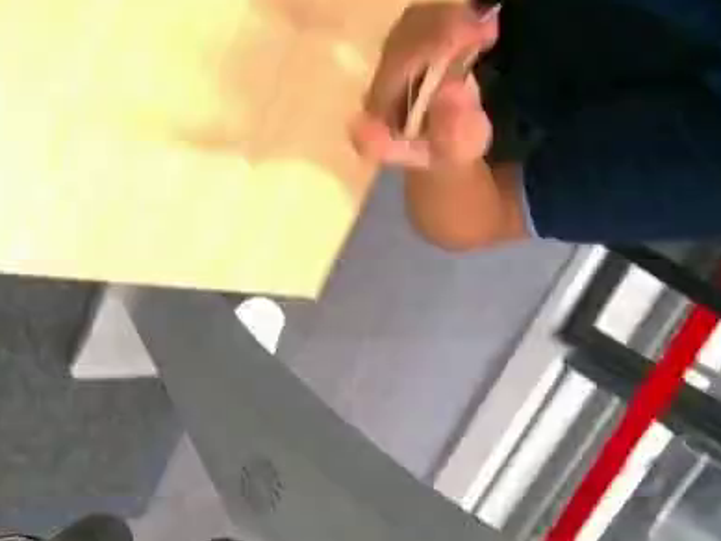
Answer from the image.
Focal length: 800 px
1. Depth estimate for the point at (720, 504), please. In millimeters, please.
Roughly 3524mm from the viewpoint.
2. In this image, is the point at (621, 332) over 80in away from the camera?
Yes
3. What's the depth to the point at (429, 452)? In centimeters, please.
That's 352.5cm.
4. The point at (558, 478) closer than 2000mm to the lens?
No
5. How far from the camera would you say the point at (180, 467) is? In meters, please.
Roughly 2.147m.
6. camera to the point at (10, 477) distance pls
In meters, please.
Estimated at 1.632m.
